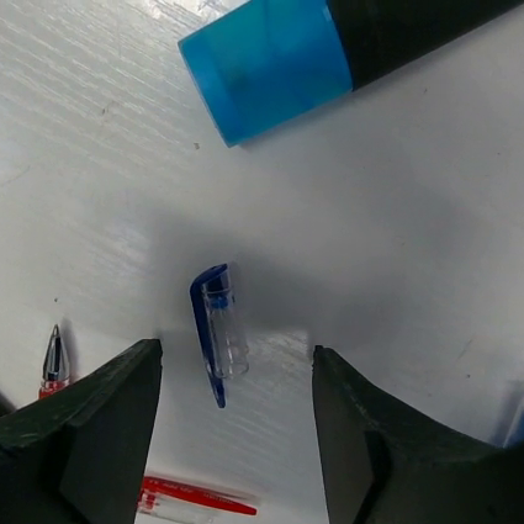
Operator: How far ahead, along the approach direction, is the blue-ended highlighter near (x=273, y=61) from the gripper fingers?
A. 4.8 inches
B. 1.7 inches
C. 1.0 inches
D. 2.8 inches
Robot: C.
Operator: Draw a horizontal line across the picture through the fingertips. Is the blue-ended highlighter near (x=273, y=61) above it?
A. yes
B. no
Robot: A.
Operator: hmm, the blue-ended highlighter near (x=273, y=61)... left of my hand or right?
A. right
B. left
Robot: A.
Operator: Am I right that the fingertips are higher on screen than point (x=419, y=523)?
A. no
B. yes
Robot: B.
